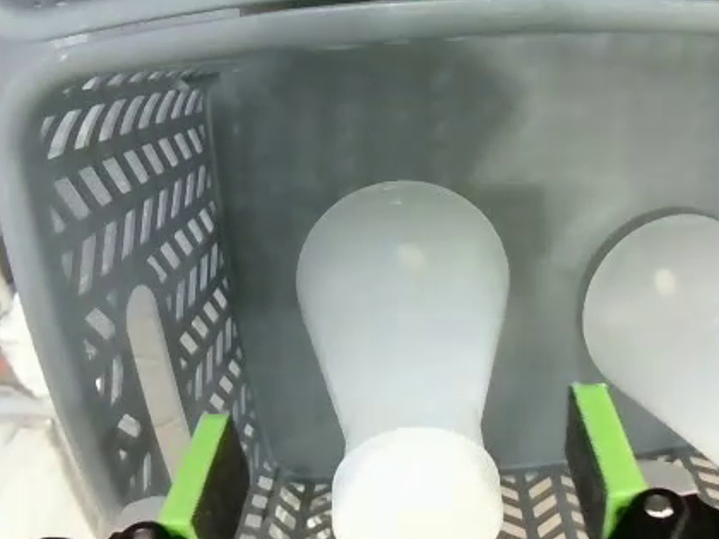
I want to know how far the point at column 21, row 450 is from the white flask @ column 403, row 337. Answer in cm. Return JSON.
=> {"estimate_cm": 147.1}
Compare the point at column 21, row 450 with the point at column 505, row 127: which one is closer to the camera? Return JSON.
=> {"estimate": "point at column 505, row 127"}
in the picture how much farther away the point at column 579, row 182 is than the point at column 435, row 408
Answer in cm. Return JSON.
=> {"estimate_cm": 8.5}
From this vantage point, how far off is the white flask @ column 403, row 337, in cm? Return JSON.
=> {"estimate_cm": 17.9}
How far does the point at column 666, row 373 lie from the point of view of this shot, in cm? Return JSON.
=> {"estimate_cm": 20.2}
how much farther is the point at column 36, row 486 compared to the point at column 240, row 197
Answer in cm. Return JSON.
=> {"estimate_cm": 104.5}
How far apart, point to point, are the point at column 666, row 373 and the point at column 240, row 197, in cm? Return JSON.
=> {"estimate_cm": 17.6}
